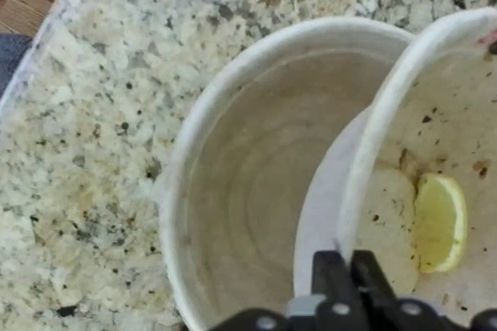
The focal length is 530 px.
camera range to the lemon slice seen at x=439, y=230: 9.8 inches
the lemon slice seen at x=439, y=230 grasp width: 0.9 inches
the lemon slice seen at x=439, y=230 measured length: 1.8 inches
